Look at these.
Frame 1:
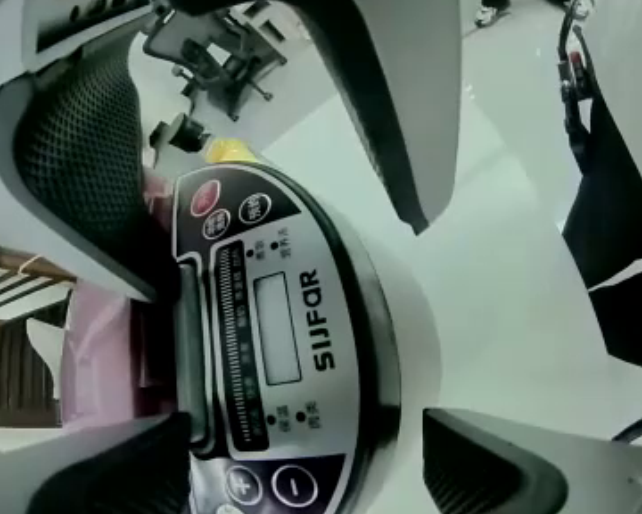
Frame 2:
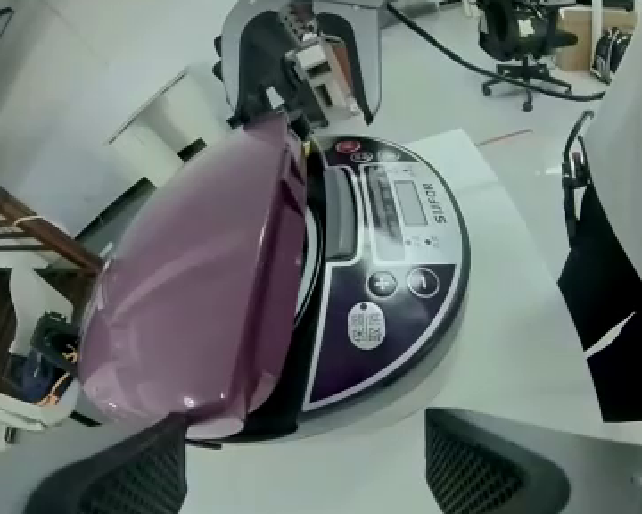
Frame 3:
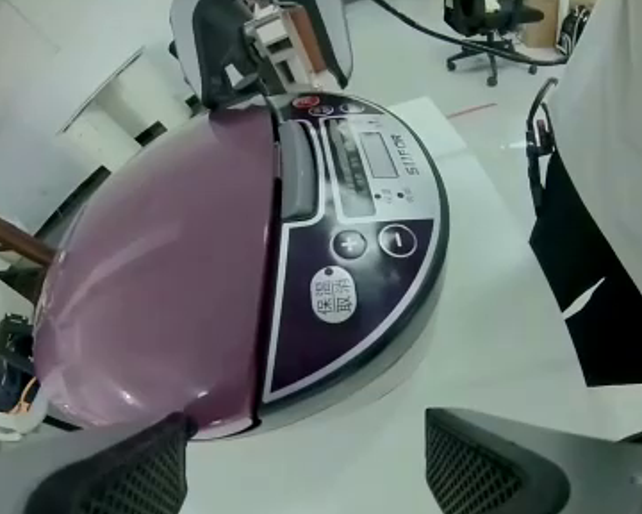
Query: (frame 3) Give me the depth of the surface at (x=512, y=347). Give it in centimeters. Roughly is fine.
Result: Depth: 24 cm.
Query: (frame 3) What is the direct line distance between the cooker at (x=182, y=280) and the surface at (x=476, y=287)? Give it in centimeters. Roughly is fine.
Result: Roughly 30 cm.
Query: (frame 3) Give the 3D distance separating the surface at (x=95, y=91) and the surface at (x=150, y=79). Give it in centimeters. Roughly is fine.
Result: The distance is about 49 cm.
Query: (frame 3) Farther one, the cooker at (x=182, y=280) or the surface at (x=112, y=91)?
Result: I'd go with the surface at (x=112, y=91).
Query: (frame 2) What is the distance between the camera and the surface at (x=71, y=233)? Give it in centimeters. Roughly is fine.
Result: I'd say 332 cm.
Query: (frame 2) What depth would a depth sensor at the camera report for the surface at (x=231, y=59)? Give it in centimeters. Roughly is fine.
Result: Around 19 cm.
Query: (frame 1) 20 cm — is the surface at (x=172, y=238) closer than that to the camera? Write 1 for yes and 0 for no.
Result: 1
